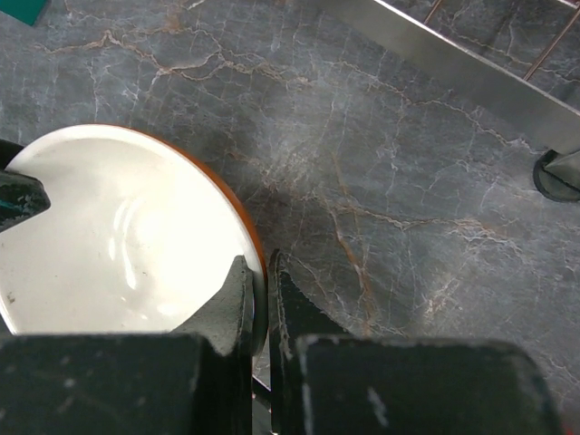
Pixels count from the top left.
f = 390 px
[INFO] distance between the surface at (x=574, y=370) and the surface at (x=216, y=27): 23.2 cm
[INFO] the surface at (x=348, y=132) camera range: 19.1 cm
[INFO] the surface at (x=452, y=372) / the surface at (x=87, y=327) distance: 17.4 cm
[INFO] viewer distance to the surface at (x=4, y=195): 13.1 cm
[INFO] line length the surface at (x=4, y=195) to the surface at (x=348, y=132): 14.5 cm
